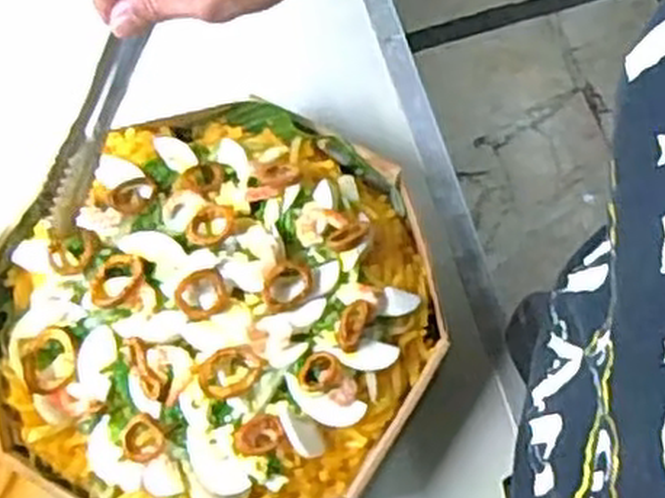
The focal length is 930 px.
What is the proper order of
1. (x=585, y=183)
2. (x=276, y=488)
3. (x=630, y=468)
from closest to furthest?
1. (x=630, y=468)
2. (x=276, y=488)
3. (x=585, y=183)

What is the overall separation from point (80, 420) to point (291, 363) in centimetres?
12.1

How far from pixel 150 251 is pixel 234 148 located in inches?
3.16

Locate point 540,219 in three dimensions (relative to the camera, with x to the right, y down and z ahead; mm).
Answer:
(301, -42, 1317)

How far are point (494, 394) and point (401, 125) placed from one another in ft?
0.622

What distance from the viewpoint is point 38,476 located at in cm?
53.1

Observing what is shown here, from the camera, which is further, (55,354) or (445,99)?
(445,99)

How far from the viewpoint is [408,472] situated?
0.549 metres

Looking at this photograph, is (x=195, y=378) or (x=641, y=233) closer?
(x=641, y=233)

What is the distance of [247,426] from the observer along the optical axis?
1.685 feet

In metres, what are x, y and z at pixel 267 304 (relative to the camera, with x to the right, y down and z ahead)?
(-0.036, 0.031, 0.528)

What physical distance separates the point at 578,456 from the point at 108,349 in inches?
12.26

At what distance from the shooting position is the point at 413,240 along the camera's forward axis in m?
0.564

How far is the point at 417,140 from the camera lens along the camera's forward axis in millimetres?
618

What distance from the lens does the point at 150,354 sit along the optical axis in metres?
0.521

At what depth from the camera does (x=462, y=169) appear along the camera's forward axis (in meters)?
1.364

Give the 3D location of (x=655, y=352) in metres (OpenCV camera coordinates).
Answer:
(0.084, 0.027, 0.233)

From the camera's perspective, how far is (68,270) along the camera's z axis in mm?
542

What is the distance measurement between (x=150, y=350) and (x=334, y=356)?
0.101m

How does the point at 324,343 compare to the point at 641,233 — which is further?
the point at 324,343

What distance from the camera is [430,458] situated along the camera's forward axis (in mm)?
551

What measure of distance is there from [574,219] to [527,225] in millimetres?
67

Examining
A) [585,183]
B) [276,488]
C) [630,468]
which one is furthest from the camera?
[585,183]
